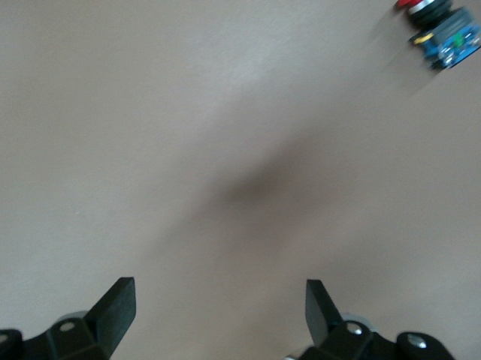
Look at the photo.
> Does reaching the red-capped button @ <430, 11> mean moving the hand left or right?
Right
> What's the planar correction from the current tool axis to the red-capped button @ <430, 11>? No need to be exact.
18 cm to the right, 20 cm up
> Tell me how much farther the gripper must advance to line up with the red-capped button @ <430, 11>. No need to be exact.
About 11 cm
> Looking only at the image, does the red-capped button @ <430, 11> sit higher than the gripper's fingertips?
Yes
